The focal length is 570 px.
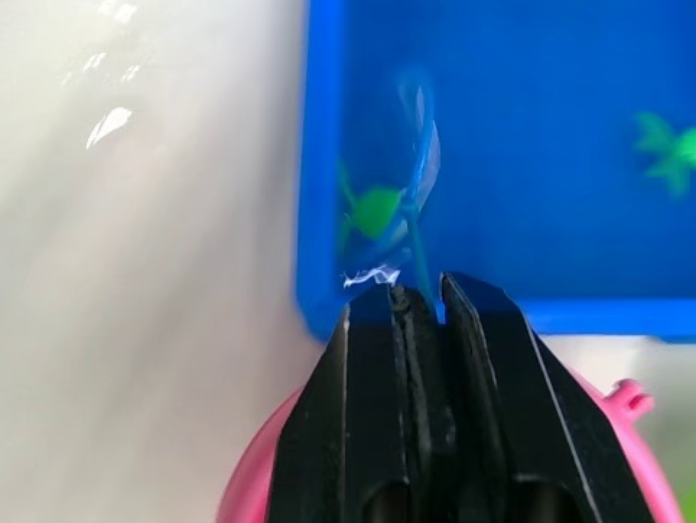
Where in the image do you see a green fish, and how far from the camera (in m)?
(374, 211), 0.204 m

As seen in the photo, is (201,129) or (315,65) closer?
(315,65)

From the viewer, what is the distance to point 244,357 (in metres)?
0.23

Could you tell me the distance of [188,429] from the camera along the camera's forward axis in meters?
0.22

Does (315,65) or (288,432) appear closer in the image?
(288,432)

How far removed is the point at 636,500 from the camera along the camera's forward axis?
0.05 m

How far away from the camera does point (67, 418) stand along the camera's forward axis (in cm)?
22.2

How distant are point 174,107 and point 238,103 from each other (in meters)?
0.03

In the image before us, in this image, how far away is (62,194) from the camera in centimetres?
23.8

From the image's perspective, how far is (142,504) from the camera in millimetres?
215

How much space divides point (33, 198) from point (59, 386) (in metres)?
0.08

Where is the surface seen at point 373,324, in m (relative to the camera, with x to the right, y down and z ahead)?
(0.003, 0.008, 0.072)

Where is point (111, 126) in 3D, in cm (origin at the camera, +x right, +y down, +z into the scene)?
(-10.0, -5.8, 24.5)

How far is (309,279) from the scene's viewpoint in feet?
0.54

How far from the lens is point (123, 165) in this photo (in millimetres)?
242

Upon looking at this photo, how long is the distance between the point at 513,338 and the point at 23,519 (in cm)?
21.8

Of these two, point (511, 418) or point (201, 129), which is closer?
point (511, 418)

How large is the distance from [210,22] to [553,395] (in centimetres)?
24.5
